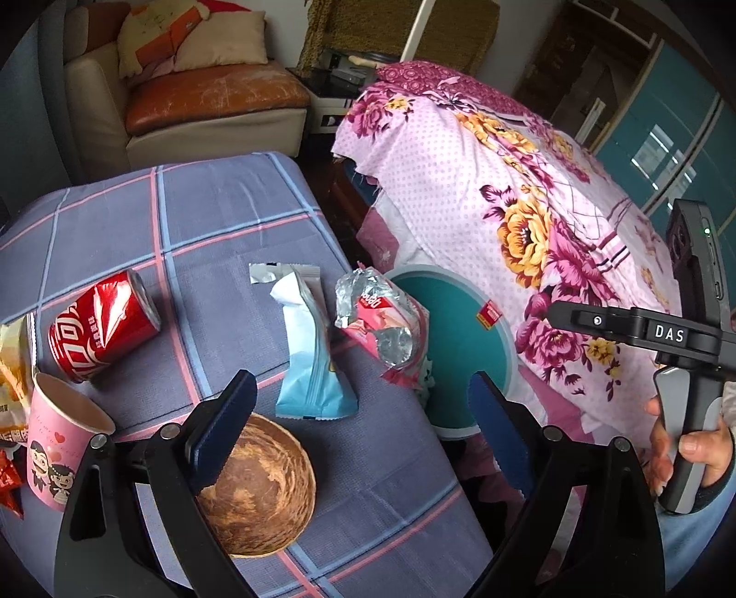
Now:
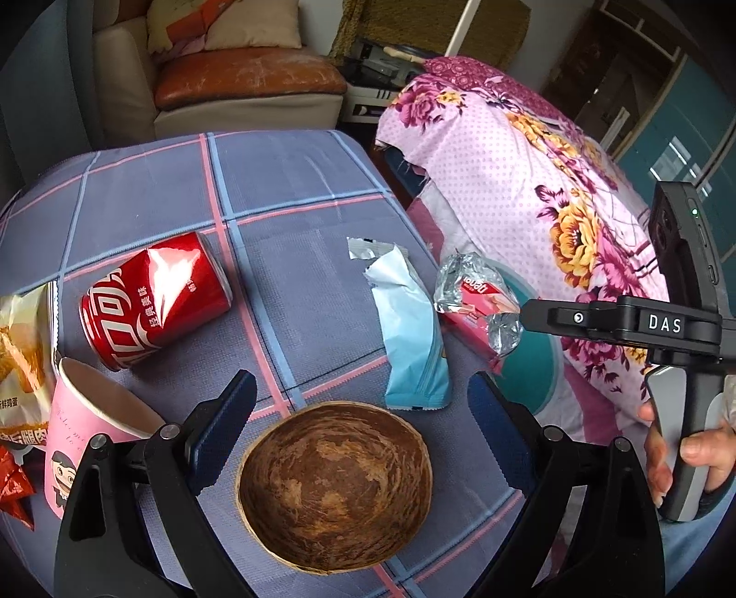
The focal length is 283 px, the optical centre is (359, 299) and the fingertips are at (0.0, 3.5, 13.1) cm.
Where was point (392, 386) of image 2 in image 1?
[283, 397]
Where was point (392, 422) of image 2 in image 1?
[275, 429]
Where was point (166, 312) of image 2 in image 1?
[108, 336]
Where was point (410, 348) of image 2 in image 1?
[301, 363]
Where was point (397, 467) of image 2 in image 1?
[291, 470]
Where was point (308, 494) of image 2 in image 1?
[221, 488]
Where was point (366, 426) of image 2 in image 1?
[260, 431]
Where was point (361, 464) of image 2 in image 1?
[263, 465]
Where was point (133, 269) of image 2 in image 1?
[84, 303]
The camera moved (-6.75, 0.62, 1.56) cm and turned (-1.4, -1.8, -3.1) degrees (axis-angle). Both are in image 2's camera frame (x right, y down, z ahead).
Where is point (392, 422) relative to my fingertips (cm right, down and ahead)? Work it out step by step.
Same point in image 1: (275, 429)
Lens distortion: too large to triangulate
Depth ≈ 14.2 cm
Right of the camera ≈ 1.8 cm
Down from the camera ≈ 6.6 cm
Offset = (right, down, depth) − fingertips = (1.8, 6.6, 14.2) − (0.0, 3.5, 13.1) = (1.8, 3.1, 1.1) cm
Would closing now pinch that exact spot? no
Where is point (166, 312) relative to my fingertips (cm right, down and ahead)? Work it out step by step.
Same point in image 1: (108, 336)
Lens distortion: too large to triangulate
Depth ≈ 13.0 cm
Right of the camera ≈ -10.7 cm
Down from the camera ≈ 0.7 cm
Offset = (right, down, depth) − fingertips = (-10.7, 0.7, 13.0) − (0.0, 3.5, 13.1) = (-10.7, -2.8, -0.1) cm
Would closing now pinch that exact spot? no
